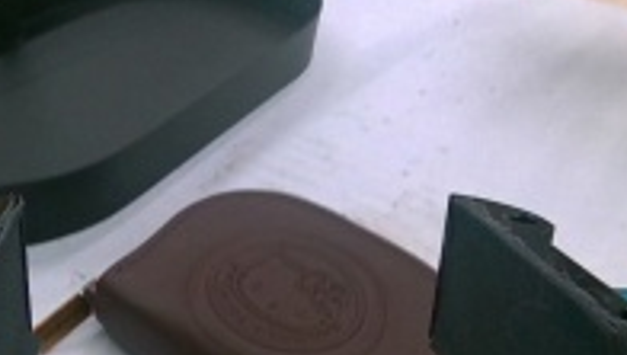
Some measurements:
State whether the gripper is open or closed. Open
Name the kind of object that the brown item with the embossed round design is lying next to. A dark tray-like container
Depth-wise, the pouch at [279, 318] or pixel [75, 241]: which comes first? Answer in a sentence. Between the pouch at [279, 318] and pixel [75, 241], the one more in the foreground is the pouch at [279, 318].
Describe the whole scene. A brown pouch with a round embossed design lies on a white surface between two dark gripper fingers. Behind it, at the upper left, is a dark, shallow container with rounded corners.
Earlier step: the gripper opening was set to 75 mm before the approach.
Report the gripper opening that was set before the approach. The gripper opening was set to 75 mm.
